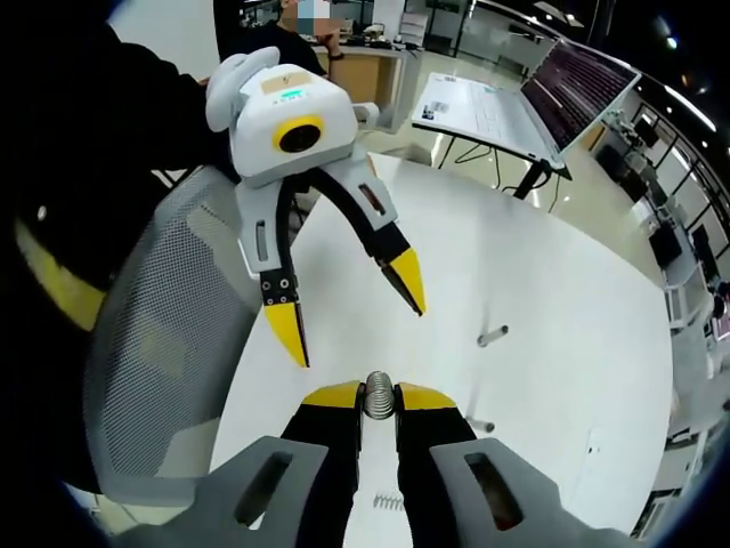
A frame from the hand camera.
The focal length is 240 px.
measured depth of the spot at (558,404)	25.3 cm
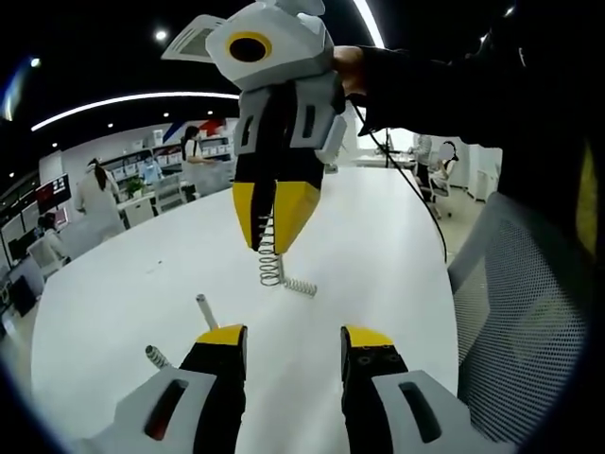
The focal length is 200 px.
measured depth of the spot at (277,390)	15.0 cm
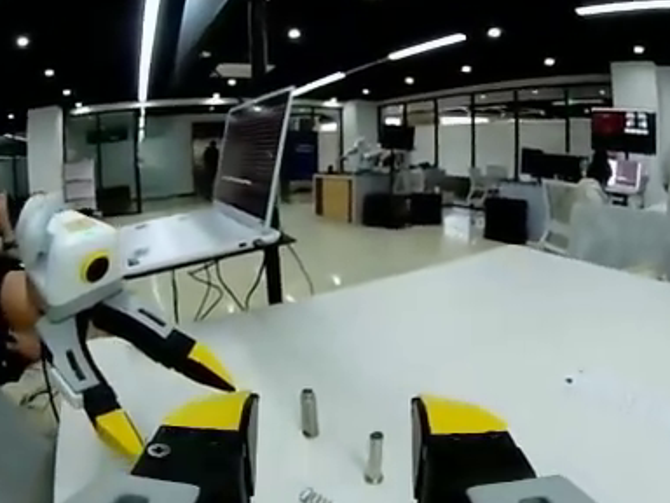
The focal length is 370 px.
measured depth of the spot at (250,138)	68.0 cm
